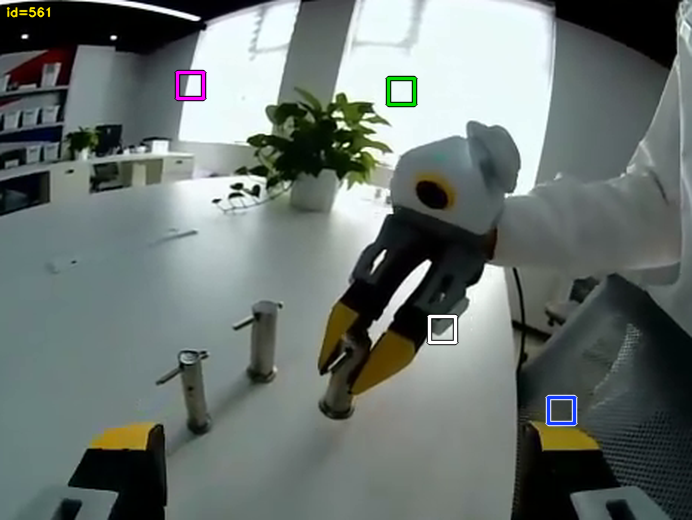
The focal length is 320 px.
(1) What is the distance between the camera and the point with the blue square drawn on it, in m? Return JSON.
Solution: {"value_m": 0.228}
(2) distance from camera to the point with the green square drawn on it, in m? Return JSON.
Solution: {"value_m": 2.287}
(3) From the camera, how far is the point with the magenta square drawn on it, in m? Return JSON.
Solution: {"value_m": 3.392}
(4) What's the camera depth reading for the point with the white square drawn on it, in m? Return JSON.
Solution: {"value_m": 0.206}
